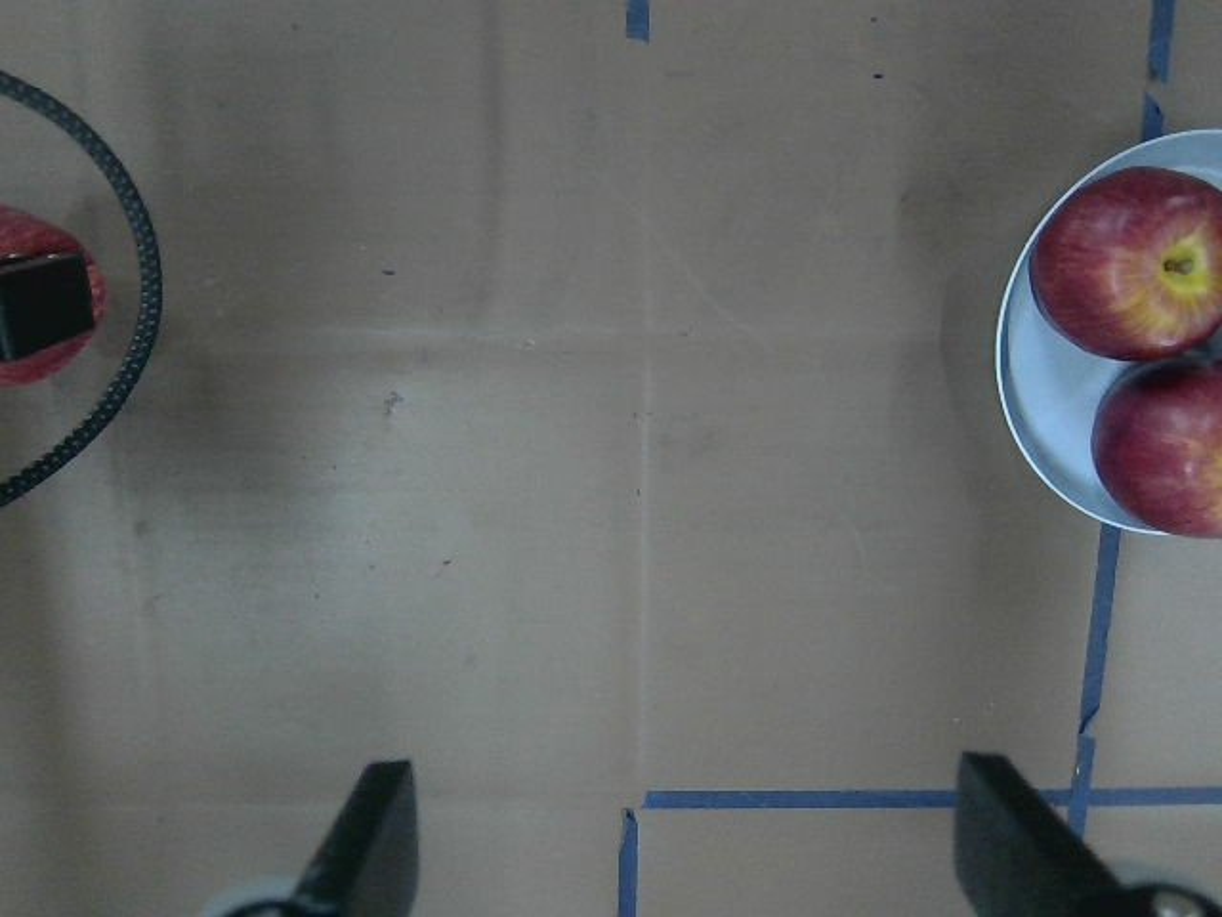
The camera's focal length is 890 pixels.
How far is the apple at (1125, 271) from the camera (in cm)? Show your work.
Physical size ~ 7.7 cm
Edges: (1125, 169), (1125, 360)
Size in pixels = 360 - 169 = 191 px
Depth = focal length * physical size / size in pixels = 890 * 7.7 / 191 = 35.9 cm
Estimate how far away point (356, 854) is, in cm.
11.7
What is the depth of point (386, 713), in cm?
44.9
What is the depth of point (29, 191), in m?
0.40
